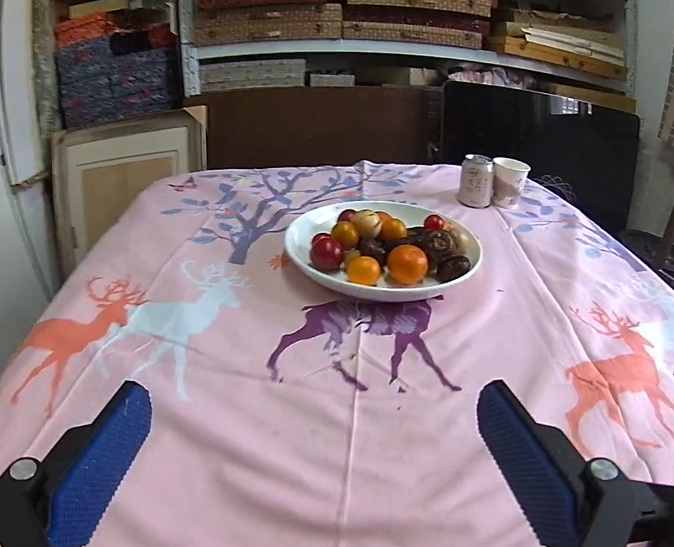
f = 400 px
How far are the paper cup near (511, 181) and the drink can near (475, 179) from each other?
7.0 centimetres
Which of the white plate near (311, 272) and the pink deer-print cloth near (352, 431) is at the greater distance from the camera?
the white plate
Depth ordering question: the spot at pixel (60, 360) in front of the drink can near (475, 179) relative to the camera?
yes
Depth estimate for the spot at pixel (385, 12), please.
122.4 centimetres
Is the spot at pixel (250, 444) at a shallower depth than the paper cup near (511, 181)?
yes
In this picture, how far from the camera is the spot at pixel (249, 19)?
116.8 centimetres
